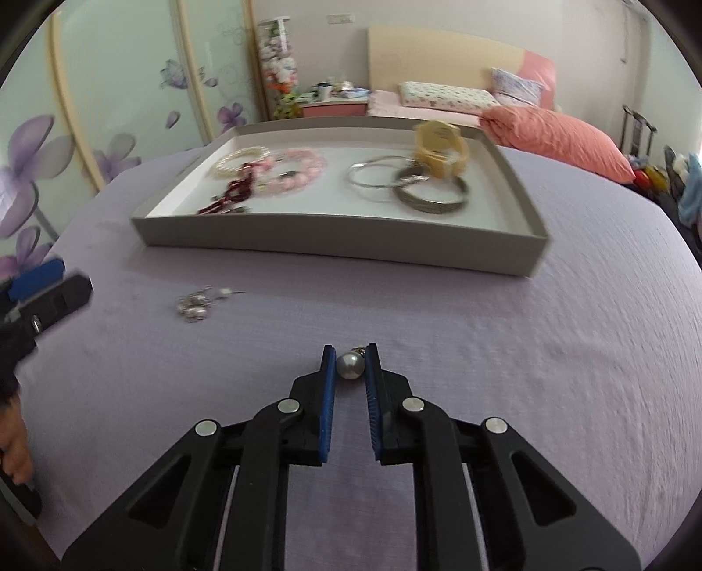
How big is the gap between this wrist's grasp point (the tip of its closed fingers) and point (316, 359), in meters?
0.018

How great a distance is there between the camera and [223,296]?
0.159 meters

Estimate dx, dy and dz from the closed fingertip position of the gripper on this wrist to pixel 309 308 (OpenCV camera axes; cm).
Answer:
(-2.4, -2.4, 2.1)

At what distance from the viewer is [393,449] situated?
0.061 m

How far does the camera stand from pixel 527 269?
0.482ft

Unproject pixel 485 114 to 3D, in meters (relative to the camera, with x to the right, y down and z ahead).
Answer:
(0.697, -0.882, 1.063)

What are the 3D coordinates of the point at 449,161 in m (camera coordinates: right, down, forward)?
(0.088, -0.109, 0.210)

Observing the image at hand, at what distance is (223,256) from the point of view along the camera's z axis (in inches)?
7.20

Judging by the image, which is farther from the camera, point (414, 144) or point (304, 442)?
point (414, 144)

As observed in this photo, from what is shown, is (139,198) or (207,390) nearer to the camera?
(207,390)

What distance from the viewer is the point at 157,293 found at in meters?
0.165

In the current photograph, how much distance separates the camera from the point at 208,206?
0.749 ft

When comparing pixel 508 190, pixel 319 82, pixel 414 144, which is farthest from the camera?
pixel 319 82

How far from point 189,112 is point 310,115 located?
852mm

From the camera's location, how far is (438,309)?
0.145m

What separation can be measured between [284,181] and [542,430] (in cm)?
26.1

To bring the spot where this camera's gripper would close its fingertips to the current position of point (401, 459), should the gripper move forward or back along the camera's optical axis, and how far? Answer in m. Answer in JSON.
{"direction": "back", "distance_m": 0.067}

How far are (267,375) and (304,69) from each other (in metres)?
2.252

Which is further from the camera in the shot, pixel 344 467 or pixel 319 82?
pixel 319 82

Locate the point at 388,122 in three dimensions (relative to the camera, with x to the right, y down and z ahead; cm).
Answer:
(4.5, -19.1, 27.4)

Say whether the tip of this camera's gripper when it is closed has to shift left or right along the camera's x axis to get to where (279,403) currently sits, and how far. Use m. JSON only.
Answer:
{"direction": "left", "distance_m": 0.023}

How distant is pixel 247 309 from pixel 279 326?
0.080ft

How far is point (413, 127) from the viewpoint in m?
0.271

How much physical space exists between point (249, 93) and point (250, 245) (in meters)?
2.082

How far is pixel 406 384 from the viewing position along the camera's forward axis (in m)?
0.086

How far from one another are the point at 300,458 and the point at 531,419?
0.366ft

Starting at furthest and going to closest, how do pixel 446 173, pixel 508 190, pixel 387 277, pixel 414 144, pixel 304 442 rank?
pixel 414 144 > pixel 446 173 > pixel 508 190 > pixel 387 277 > pixel 304 442
